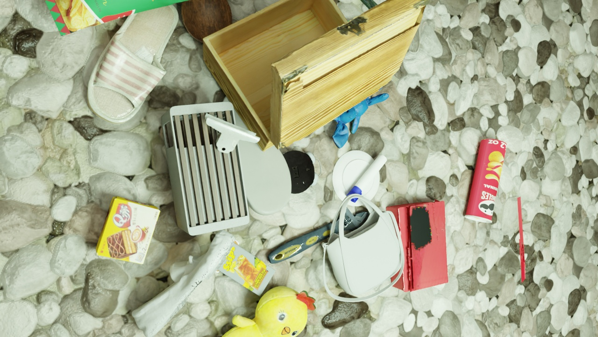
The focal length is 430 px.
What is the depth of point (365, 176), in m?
1.01
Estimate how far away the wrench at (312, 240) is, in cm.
98.1
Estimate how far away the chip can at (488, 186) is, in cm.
117.2
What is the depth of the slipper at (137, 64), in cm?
80.2
